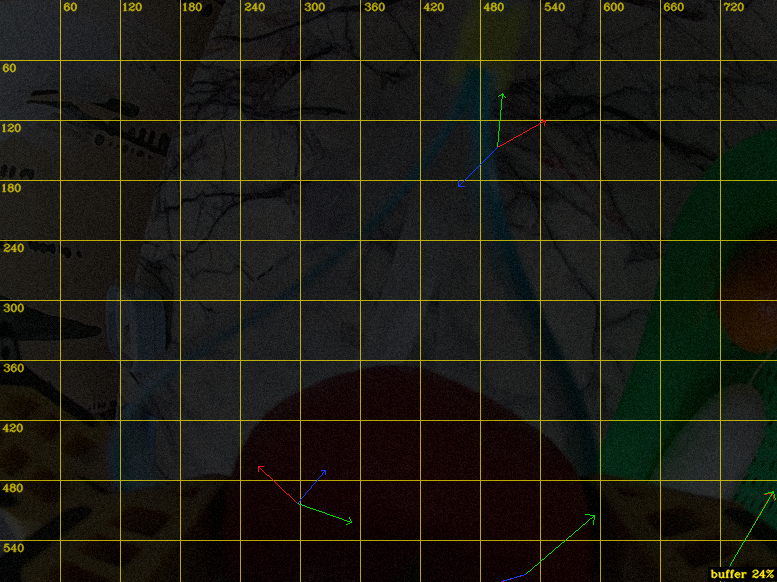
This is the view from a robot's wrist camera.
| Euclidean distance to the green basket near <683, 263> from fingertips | 120 millimeters |
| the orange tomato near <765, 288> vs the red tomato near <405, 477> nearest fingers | the red tomato |
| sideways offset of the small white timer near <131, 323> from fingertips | left 289 millimeters |
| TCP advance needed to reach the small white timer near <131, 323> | 276 millimeters |
